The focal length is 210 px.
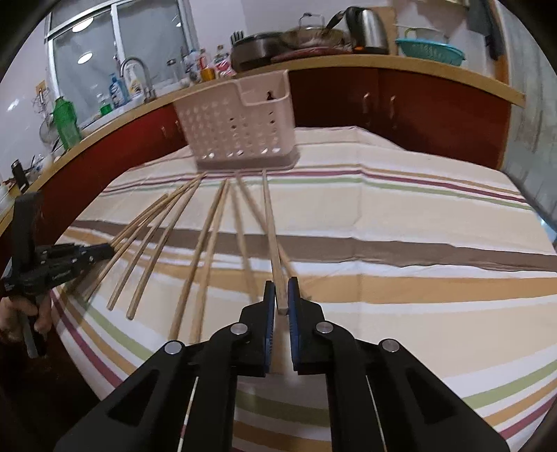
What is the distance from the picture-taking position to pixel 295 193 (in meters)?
0.252

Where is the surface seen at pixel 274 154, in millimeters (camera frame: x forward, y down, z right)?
(293, -115, -8)

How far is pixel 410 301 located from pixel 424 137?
0.526 meters

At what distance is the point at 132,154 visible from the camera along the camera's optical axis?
68.0 cm

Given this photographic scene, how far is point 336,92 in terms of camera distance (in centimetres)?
54.6

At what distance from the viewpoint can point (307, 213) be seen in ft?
0.725

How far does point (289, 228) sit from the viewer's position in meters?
0.209

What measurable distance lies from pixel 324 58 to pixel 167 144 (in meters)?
0.704

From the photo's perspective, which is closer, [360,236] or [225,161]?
[360,236]

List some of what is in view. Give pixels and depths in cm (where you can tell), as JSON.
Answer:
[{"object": "kettle", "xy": [368, 27]}, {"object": "pink perforated utensil holder", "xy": [240, 128], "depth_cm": 27.2}]

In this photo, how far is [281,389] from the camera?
10.6 centimetres

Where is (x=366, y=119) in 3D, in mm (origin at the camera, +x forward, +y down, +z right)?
(537, -346, 260)

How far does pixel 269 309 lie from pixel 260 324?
0.038 ft

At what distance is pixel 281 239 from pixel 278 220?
0.091 feet

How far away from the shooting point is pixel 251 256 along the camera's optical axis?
0.629 ft

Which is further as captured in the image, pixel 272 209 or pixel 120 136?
pixel 120 136

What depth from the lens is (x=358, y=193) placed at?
0.758 feet

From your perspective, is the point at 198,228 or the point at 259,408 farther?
the point at 198,228
